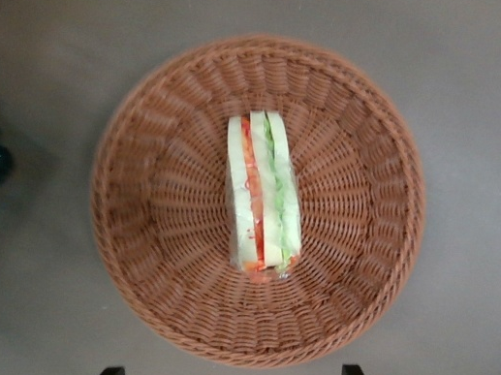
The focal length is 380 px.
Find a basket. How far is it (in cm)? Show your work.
Position in the image: (168, 305)
Edges: (94, 225), (423, 178)
Apparent size = √((423 - 94)² + (225 - 178)²) = 332 px
Actual size ≈ 29.1 cm
Depth = focal length × actual size / apparent size = 380 × 29.1 / 332 = 33.3 cm
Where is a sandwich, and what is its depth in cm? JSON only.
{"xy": [262, 193], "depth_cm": 28.2}
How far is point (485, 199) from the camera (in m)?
0.38
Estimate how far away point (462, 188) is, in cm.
37.9
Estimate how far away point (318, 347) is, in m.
0.35
